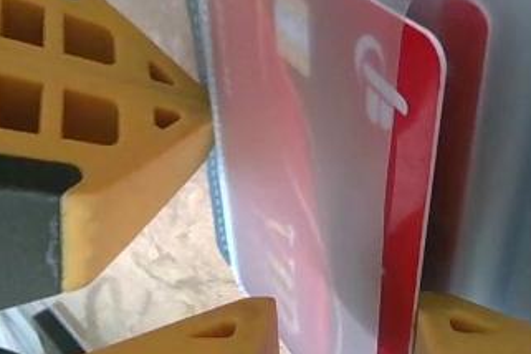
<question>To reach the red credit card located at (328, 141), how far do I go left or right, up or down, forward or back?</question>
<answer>left by 0.2 cm; up by 2.6 cm; forward by 0.8 cm</answer>
